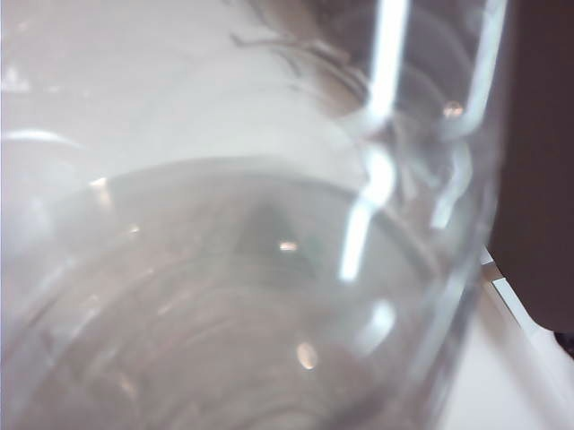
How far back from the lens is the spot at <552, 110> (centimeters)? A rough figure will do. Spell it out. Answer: Forty-one centimetres
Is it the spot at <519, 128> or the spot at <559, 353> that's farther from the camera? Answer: The spot at <559, 353>
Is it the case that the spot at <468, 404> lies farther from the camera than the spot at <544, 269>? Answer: No
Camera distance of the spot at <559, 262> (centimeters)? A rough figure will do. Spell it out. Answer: Forty-six centimetres
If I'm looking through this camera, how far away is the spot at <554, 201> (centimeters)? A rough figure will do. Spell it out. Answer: Forty-four centimetres
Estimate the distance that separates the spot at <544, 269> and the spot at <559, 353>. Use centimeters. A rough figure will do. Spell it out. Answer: Twenty-two centimetres
